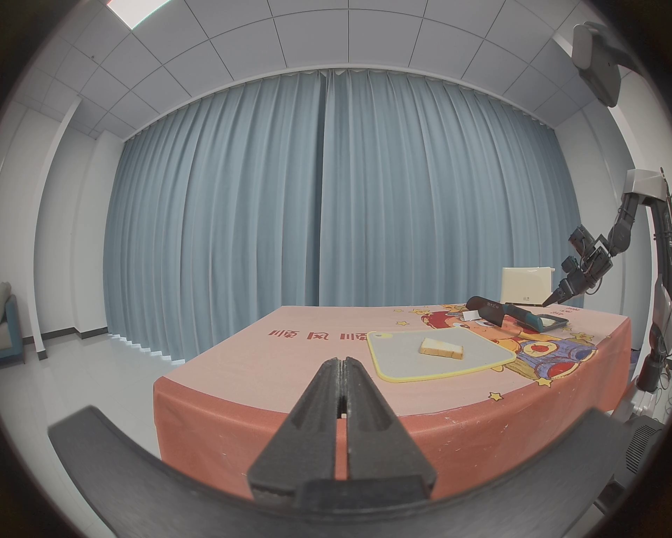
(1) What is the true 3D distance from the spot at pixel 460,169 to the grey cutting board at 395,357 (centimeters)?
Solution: 155.5
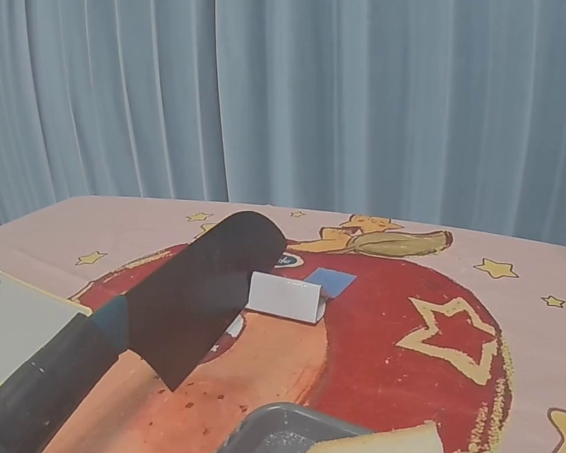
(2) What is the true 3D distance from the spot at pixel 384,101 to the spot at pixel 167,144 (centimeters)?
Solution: 74.4
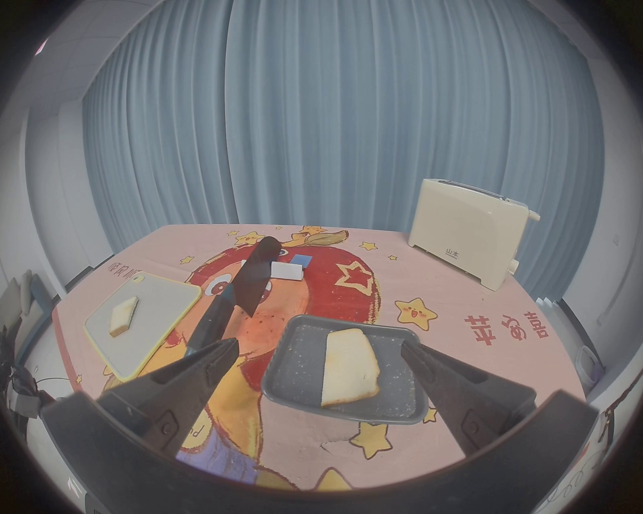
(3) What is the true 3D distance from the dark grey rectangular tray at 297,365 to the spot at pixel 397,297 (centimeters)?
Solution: 17.3
